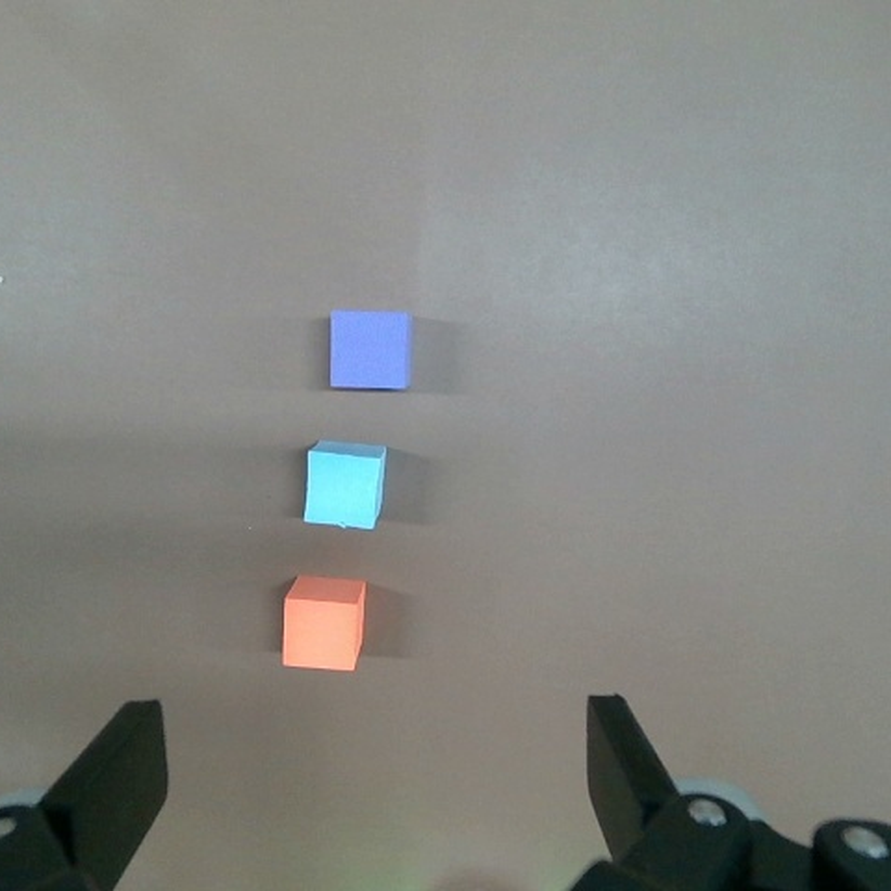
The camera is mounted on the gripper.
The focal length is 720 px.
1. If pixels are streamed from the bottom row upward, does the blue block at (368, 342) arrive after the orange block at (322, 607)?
yes
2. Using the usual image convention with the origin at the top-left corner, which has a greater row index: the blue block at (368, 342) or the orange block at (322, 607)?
the orange block
